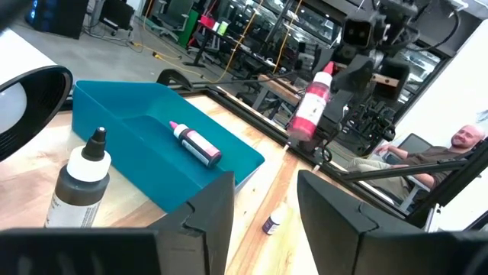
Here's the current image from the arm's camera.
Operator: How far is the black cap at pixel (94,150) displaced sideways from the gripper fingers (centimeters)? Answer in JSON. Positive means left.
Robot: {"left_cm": 12}
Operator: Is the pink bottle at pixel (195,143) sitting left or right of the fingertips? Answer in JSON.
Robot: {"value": "left"}
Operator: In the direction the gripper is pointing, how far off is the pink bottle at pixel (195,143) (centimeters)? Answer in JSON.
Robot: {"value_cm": 31}
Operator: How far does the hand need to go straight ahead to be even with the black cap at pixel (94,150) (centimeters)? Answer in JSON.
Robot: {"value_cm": 7}
